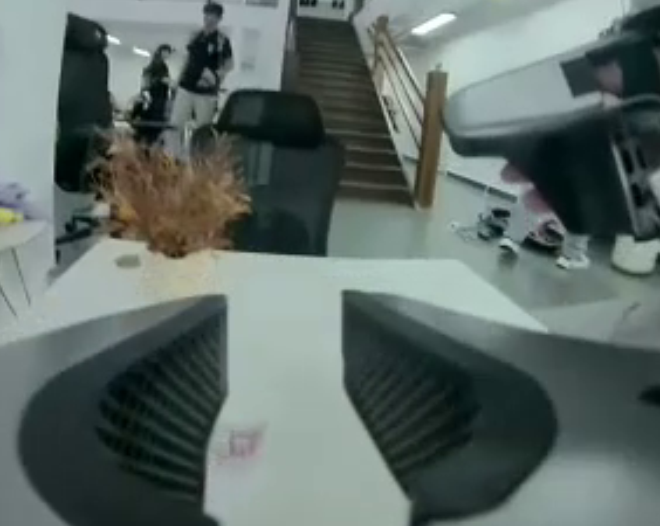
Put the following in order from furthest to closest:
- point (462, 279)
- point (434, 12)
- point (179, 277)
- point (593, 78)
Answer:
point (434, 12)
point (462, 279)
point (179, 277)
point (593, 78)

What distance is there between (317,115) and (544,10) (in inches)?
137.71

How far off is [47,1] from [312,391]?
55.57 inches

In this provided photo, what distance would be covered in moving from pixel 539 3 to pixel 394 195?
2613 mm

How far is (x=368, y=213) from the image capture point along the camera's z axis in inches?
120.33

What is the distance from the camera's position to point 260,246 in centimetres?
112.2

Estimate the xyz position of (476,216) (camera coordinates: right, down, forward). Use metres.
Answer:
(1.410, -0.389, 3.347)

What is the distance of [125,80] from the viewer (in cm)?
585.7

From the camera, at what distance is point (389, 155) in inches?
140.00

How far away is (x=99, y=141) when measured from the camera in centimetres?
111.0

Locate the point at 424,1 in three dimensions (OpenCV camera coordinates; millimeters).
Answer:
(1397, -3352, 3749)

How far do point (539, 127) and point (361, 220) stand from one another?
2738 mm

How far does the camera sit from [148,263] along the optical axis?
0.500m

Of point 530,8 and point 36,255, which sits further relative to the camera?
point 530,8

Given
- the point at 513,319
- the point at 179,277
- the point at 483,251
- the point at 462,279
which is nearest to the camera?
the point at 179,277

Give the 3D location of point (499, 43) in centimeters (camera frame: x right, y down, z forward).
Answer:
(217.3, -248.0, 351.9)

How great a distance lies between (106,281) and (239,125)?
66.6 centimetres

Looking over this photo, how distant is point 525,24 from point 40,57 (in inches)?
171.35

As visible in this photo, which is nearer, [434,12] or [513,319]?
[513,319]

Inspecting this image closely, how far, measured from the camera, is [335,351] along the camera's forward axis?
1.652 feet

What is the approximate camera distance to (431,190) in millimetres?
3098

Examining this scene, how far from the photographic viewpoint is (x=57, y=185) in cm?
126.4

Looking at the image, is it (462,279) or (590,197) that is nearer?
(590,197)
